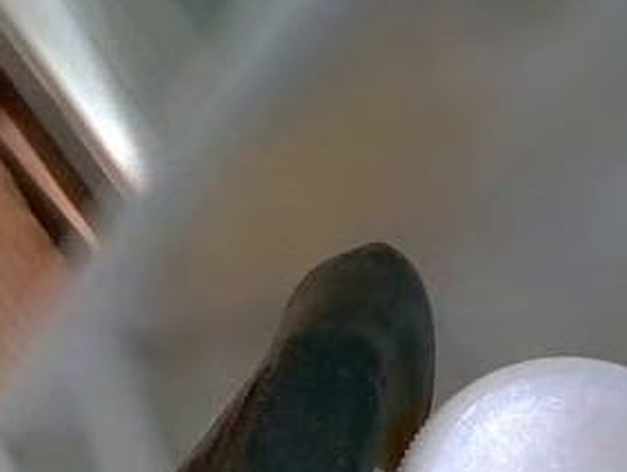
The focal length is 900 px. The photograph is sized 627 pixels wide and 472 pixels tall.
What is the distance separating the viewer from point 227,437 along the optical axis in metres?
0.07

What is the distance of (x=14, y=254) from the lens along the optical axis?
1.289 feet

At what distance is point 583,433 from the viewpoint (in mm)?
66

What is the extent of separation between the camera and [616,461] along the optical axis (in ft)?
0.21

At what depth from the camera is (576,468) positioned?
65 millimetres
